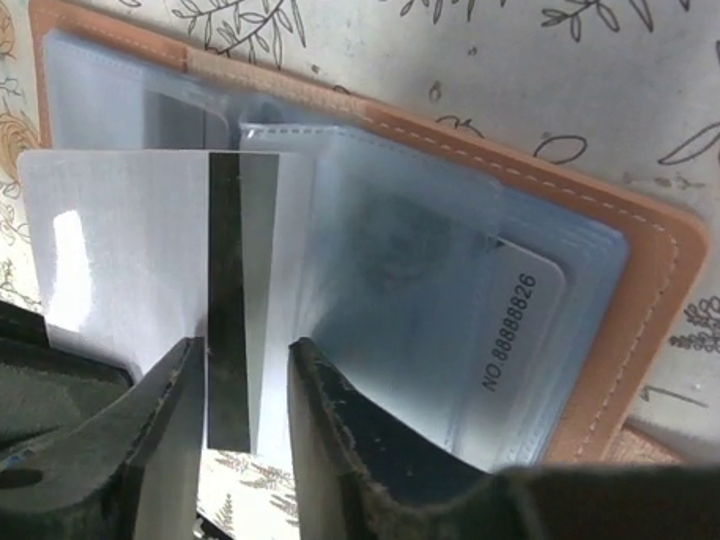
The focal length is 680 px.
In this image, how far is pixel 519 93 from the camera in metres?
0.111

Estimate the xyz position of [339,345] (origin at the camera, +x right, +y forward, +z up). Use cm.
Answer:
(-0.5, 14.3, -1.6)

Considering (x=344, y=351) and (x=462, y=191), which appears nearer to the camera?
(x=462, y=191)

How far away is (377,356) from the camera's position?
0.138 metres

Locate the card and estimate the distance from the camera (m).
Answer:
(117,244), 0.130 m

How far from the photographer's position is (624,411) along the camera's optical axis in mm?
123

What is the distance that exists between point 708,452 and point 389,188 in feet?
0.220

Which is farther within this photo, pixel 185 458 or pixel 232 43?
pixel 232 43

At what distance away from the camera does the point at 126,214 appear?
0.127 meters

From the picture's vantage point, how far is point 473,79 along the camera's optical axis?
11.4 cm

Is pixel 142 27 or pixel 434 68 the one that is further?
pixel 142 27

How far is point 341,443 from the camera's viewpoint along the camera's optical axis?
87mm

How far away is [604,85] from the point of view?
0.104 metres

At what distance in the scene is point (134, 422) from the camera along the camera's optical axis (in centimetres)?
9.1

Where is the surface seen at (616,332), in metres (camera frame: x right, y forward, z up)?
(0.040, 0.117, -0.010)

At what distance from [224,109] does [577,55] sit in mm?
63

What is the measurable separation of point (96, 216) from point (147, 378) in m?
0.035

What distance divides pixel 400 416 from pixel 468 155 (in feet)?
0.180
